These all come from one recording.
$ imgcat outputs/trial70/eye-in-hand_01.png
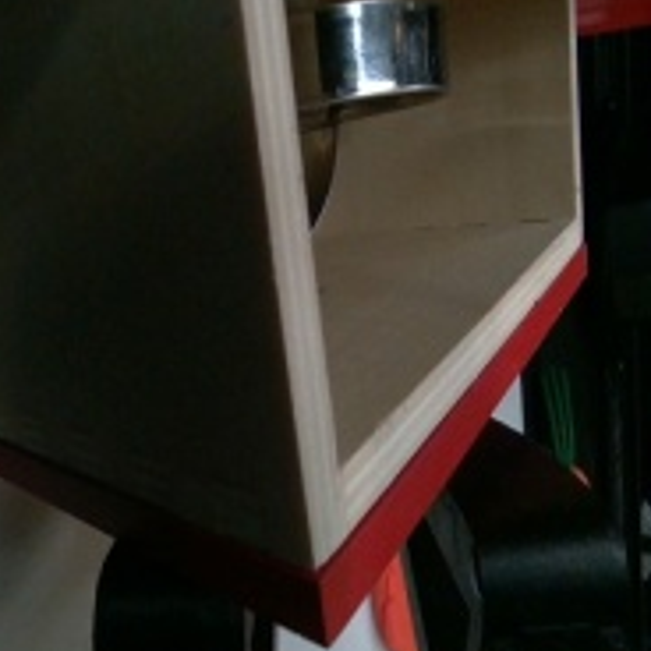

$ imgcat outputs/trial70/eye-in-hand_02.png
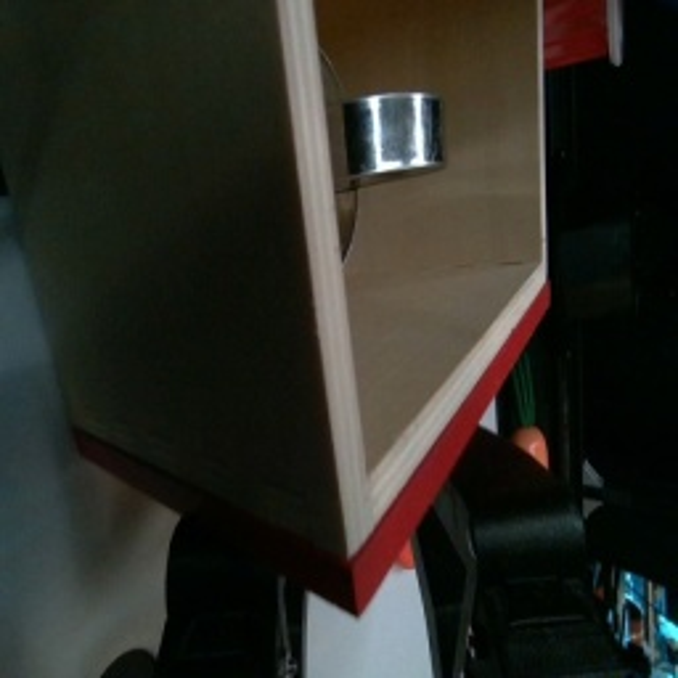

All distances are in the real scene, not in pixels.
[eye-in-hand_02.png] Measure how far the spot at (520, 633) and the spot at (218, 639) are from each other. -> The distance is about 49mm.
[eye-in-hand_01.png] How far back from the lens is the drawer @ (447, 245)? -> Estimated at 125mm.
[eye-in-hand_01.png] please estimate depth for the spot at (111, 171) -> I'd say 63mm.
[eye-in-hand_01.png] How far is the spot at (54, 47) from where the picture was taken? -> The spot at (54, 47) sits about 65mm away.
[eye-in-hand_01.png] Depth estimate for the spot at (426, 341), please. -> Around 89mm.
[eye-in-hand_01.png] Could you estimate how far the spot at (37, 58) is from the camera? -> It's roughly 68mm from the lens.
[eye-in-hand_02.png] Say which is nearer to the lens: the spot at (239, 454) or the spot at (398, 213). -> The spot at (239, 454) is nearer.
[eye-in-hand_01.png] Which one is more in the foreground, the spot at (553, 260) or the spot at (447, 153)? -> Closer: the spot at (553, 260)
